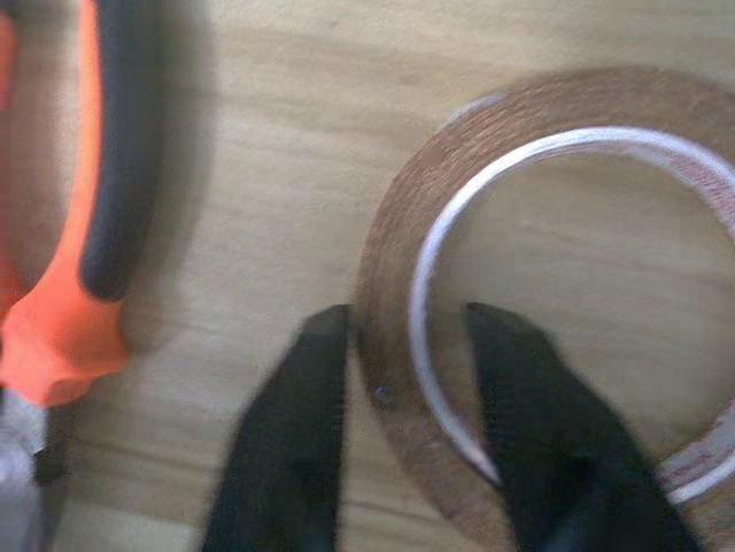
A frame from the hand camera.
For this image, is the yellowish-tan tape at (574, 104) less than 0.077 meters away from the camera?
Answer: No
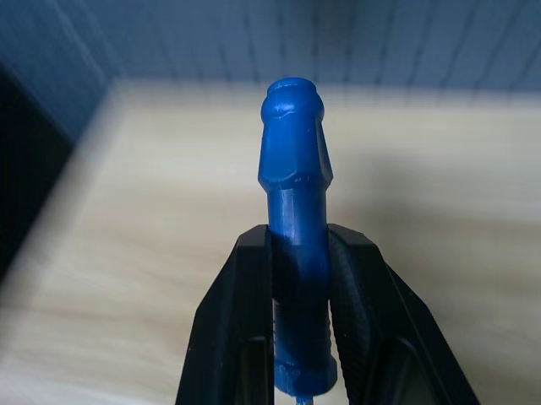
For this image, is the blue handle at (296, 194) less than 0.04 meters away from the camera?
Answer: No
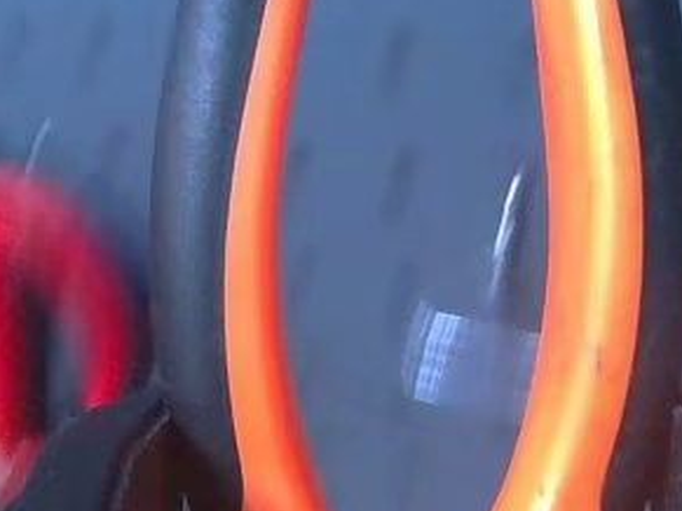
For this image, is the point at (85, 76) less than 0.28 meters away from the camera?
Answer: Yes
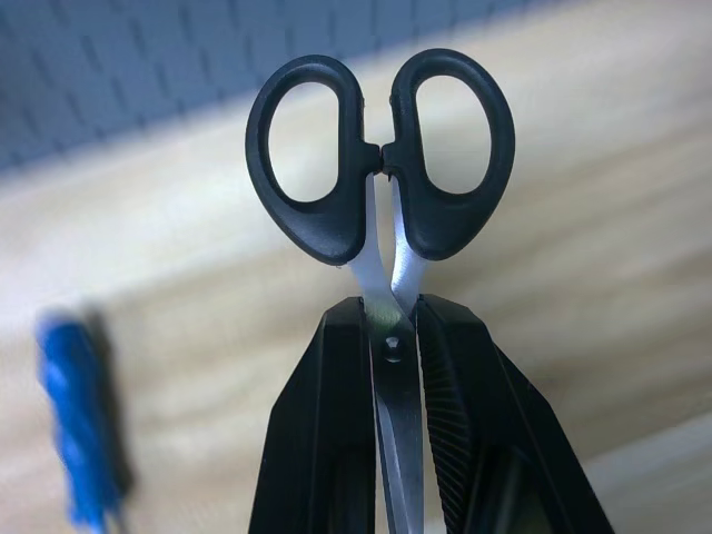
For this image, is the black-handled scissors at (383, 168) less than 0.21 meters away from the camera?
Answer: Yes
